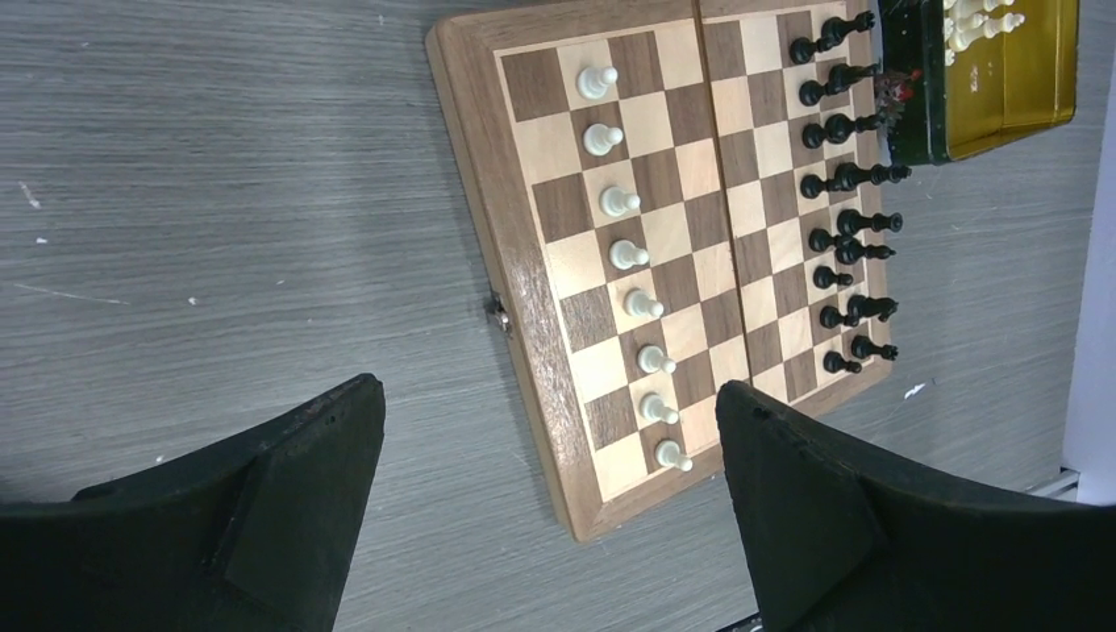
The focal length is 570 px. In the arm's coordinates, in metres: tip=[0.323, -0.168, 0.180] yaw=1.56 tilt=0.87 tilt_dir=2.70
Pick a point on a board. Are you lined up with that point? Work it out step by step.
Board: at (711, 158)
Where the gripper would land if lowered straight down: (410, 324)
Gap right in the image ≈ 0.168 m
Gap up in the image ≈ 0.093 m
Image right, in the arm's axes = (cos(yaw), sin(yaw)) = (cos(1.56), sin(1.56)) = (0.011, 1.000)
Image up, in the arm's axes = (-sin(yaw), cos(yaw)) = (-1.000, 0.011)
Move = gap right × image right + gap up × image up = 0.168 × (0.011, 1.000) + 0.093 × (-1.000, 0.011) = (-0.091, 0.169) m
Target = tip + move = (0.323, -0.168) + (-0.091, 0.169) = (0.232, 0.001) m
Length of the move = √((-0.091)² + 0.169²) = 0.192 m
Lined up (within 0.02 m)? 0.192 ≥ 0.02, so no
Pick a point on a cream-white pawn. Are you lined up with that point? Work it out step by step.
Cream-white pawn: at (667, 453)
Where the gripper would land if lowered straight down: (410, 324)
Gap right in the image ≈ 0.146 m
Gap up in the image ≈ -0.082 m
Image right, in the arm's axes = (cos(yaw), sin(yaw)) = (cos(1.56), sin(1.56)) = (0.011, 1.000)
Image up, in the arm's axes = (-sin(yaw), cos(yaw)) = (-1.000, 0.011)
Move = gap right × image right + gap up × image up = 0.146 × (0.011, 1.000) + (-0.082) × (-1.000, 0.011) = (0.084, 0.145) m
Target = tip + move = (0.323, -0.168) + (0.084, 0.145) = (0.407, -0.023) m
Length of the move = √(0.084² + 0.145²) = 0.168 m
Lined up (within 0.02 m)? 0.168 ≥ 0.02, so no
